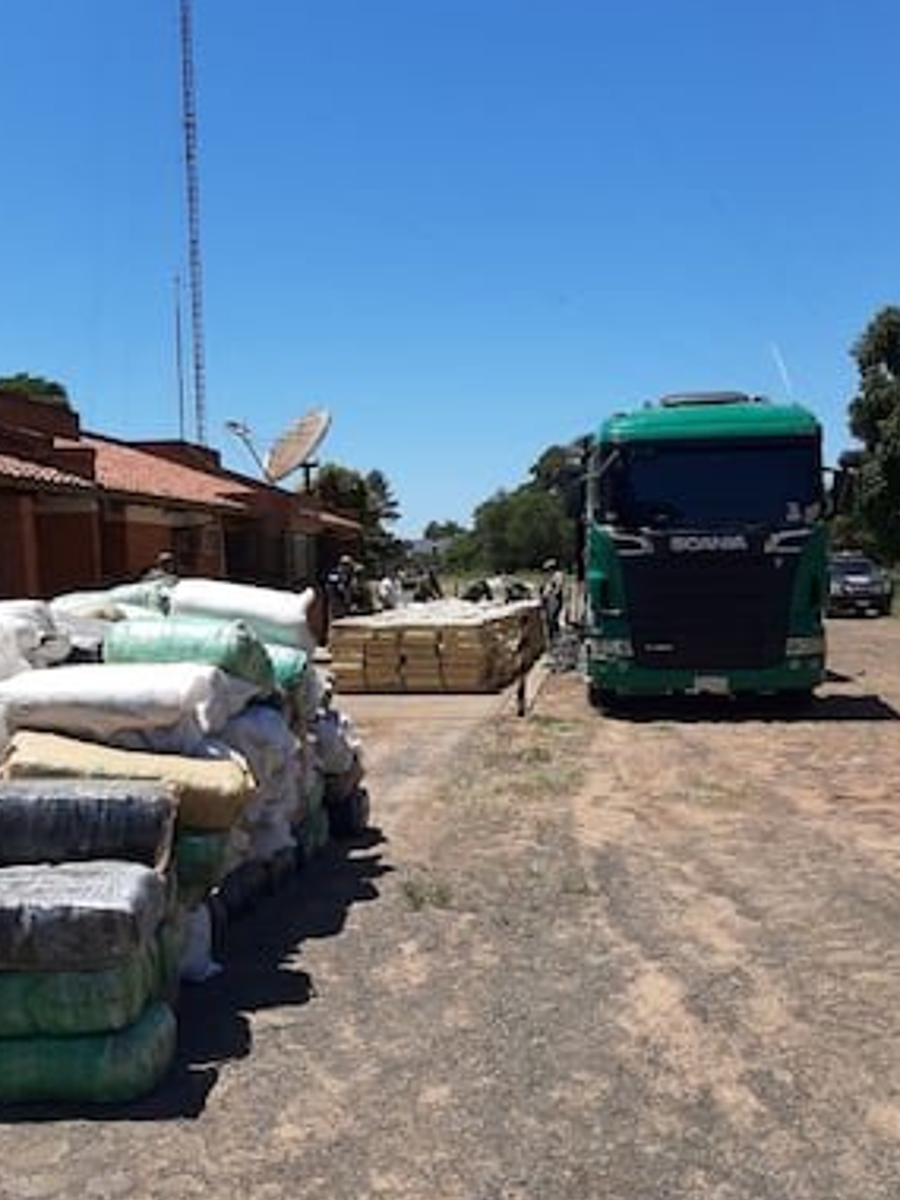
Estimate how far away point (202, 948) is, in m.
4.969
